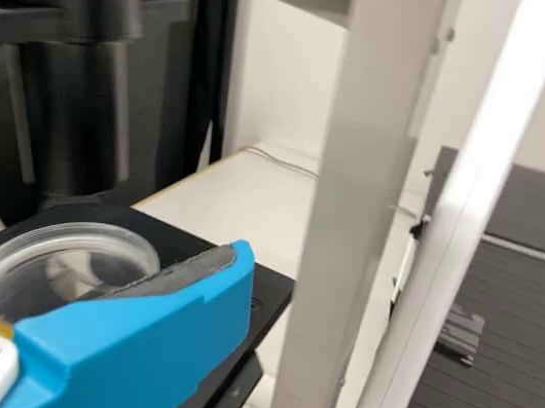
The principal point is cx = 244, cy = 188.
[request] Locate the black cylinder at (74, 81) in 3D relative to the camera. Output x, y, z in inches, where the axes are x right, y up, z backward.
[reply] (-2.7, 1.7, -7.5)
